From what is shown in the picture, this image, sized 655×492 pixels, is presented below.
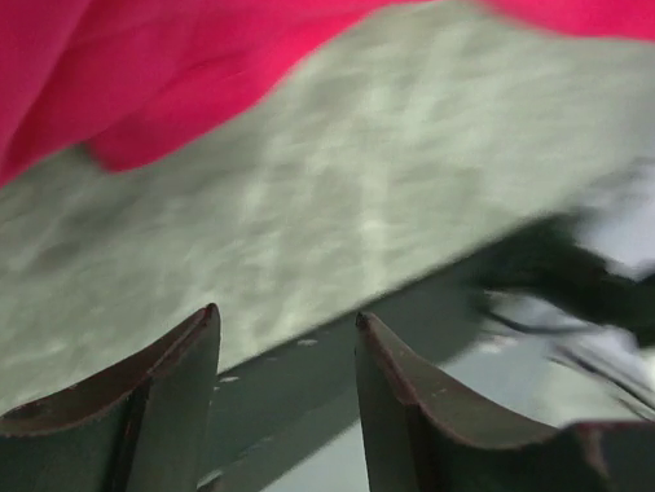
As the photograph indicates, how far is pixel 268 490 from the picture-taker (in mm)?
343

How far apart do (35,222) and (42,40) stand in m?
0.056

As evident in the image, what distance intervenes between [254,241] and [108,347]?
0.240 ft

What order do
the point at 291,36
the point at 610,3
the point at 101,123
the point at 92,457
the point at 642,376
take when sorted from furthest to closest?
the point at 642,376, the point at 610,3, the point at 291,36, the point at 101,123, the point at 92,457

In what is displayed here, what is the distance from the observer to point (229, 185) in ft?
0.643

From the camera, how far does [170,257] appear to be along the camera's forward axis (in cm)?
19.2

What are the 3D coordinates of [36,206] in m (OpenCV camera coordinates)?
(-0.087, -0.012, 0.148)

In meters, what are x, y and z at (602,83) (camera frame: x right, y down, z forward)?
(0.216, -0.127, 0.407)

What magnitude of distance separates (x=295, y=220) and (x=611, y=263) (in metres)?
0.341

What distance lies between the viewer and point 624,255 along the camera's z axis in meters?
0.718

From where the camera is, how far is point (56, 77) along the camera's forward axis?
130 millimetres

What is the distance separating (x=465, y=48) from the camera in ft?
0.851

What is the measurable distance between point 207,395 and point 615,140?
0.501 meters

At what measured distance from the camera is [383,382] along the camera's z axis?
3.75 inches

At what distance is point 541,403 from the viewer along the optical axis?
0.882 metres

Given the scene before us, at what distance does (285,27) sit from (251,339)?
14.7 cm

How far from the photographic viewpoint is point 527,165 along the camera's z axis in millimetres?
382

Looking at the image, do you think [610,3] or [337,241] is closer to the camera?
[337,241]

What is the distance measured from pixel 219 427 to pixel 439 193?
18.5 cm

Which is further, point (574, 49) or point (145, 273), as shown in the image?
point (574, 49)

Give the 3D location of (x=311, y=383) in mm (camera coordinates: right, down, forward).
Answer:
(-10, 84, 308)

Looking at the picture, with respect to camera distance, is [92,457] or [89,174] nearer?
[92,457]

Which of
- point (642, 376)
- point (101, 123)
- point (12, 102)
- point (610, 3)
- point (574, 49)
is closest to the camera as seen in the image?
point (12, 102)
